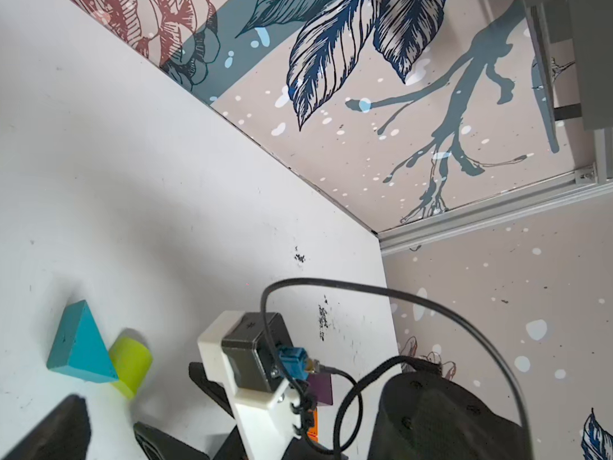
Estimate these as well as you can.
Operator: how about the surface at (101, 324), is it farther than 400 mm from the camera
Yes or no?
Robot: No
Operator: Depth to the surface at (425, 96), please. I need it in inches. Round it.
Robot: 23 in
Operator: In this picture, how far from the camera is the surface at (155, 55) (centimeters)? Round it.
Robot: 43 cm
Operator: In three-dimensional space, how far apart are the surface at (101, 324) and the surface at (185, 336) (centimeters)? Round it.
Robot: 9 cm
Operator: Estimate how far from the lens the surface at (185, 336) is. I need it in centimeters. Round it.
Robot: 35 cm
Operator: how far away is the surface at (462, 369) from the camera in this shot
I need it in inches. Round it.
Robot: 31 in
